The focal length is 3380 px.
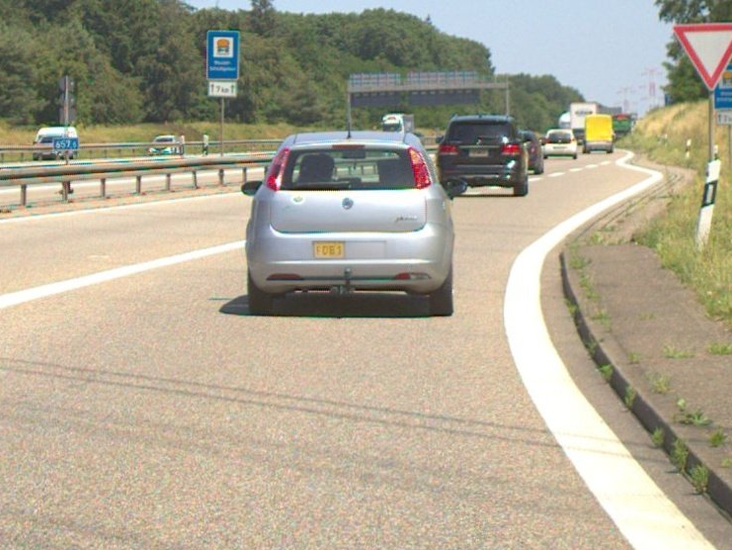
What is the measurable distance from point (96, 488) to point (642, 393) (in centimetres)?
616

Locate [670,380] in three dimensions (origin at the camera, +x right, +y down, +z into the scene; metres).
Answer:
(1.69, 0.58, 19.08)

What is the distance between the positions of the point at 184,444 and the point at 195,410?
6.40 ft

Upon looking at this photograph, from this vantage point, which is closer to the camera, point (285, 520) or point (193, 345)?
point (285, 520)

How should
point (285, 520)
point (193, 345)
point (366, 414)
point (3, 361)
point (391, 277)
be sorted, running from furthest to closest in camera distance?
point (391, 277)
point (193, 345)
point (3, 361)
point (366, 414)
point (285, 520)

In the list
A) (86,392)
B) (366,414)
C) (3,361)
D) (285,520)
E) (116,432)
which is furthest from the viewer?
(3,361)

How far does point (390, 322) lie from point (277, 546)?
1369cm

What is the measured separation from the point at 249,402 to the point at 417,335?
6.22 meters

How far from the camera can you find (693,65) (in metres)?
52.8

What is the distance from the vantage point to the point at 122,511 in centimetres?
1345

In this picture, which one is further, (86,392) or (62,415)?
(86,392)

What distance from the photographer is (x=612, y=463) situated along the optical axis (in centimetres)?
1575

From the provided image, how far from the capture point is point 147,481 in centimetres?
1460

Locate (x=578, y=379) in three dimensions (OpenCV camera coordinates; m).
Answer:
(1.29, 0.63, 20.76)

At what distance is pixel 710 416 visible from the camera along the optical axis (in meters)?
16.7

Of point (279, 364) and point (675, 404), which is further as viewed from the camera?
point (279, 364)

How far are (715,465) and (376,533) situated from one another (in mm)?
2667

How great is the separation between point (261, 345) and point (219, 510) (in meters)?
9.96

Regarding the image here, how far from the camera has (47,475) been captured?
14.8 meters

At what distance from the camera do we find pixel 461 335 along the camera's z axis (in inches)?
981

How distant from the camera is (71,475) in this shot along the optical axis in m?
14.8

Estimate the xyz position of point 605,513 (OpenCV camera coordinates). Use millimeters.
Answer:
(964, 956, 13824)

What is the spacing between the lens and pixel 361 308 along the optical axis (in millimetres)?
28220
